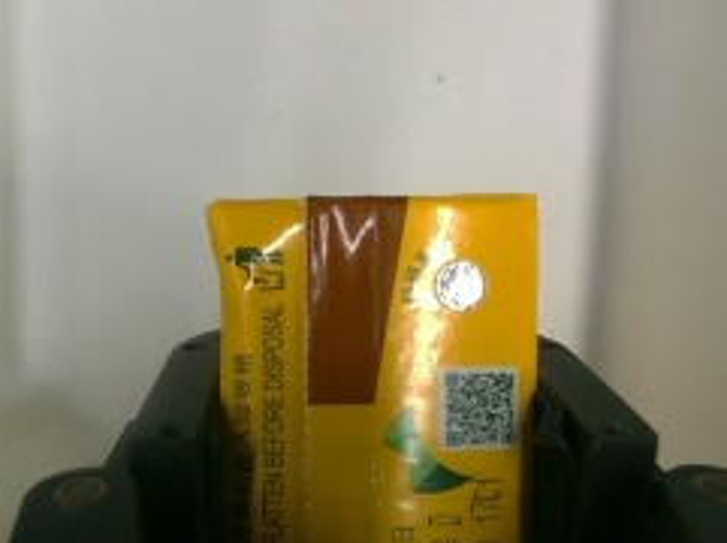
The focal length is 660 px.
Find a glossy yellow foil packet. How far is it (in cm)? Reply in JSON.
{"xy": [378, 285], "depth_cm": 8.2}
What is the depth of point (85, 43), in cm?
19.0
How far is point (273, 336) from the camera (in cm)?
8.2
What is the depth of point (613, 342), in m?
0.192
